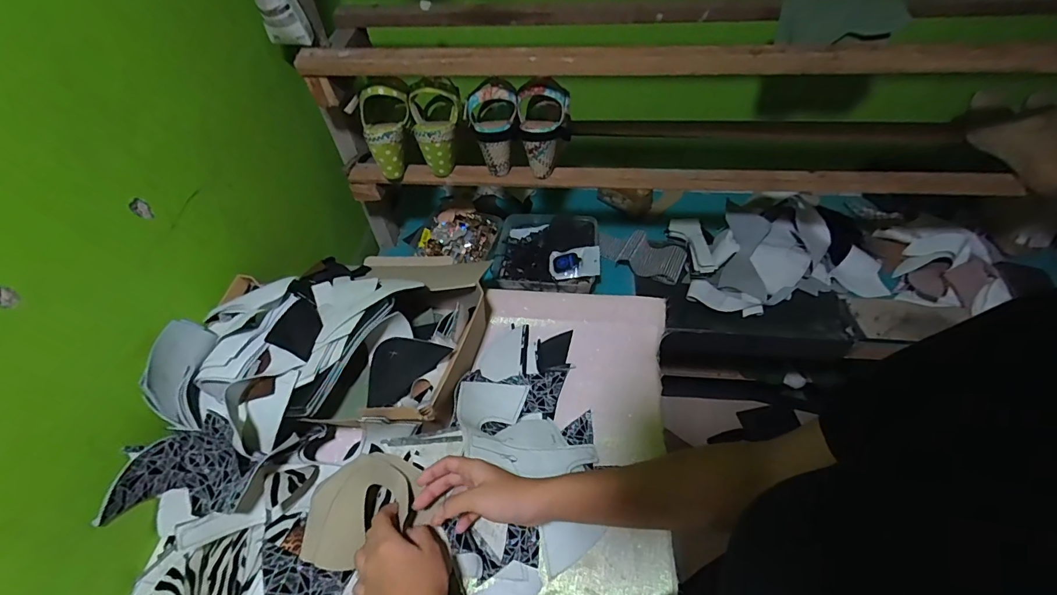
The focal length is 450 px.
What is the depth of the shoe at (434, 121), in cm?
72.5
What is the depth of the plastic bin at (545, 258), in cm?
92.0
